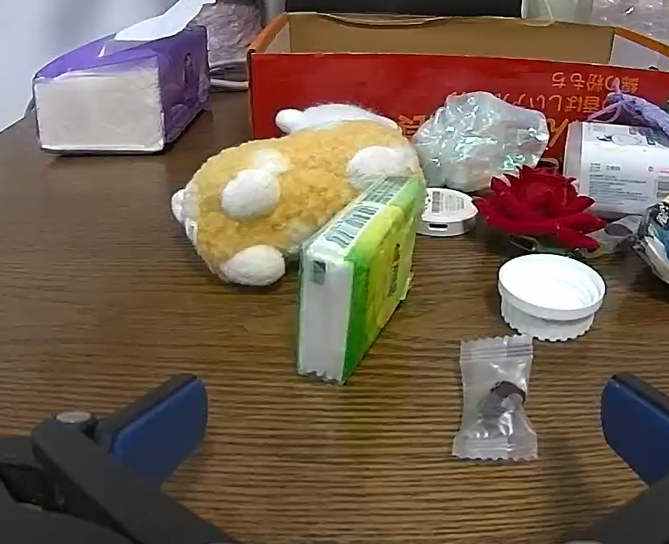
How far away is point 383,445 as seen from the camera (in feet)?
0.59

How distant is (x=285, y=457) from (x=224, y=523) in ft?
0.10

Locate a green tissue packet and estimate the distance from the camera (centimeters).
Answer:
(359, 282), 18.3 centimeters

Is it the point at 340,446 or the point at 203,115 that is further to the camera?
the point at 203,115

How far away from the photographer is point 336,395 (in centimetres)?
20.0

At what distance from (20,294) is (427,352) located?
0.18 meters

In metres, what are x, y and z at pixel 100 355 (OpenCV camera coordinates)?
(-0.088, 0.032, 0.219)

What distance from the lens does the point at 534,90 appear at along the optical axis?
34.5 centimetres

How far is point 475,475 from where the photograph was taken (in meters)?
0.17

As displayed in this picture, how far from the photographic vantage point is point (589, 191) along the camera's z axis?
11.66 inches

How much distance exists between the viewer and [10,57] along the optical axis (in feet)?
2.55

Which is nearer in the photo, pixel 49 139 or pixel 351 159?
pixel 351 159

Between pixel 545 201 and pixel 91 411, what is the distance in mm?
201

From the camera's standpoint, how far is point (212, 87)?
564 millimetres

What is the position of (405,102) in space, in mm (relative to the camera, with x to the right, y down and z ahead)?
(40, -98, 348)

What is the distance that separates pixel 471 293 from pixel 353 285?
85 mm

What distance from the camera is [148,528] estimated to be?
0.07 meters

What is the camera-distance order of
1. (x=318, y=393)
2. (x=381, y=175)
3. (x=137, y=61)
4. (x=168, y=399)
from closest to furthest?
(x=168, y=399)
(x=318, y=393)
(x=381, y=175)
(x=137, y=61)

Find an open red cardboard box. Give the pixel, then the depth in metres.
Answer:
[493, 82], 0.343 metres
